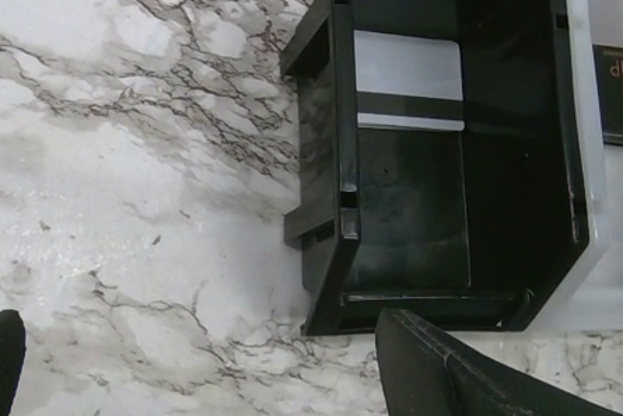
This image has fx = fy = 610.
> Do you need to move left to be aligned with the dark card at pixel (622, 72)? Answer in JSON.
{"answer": false}
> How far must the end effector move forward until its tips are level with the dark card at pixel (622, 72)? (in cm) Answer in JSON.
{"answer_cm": 22.7}
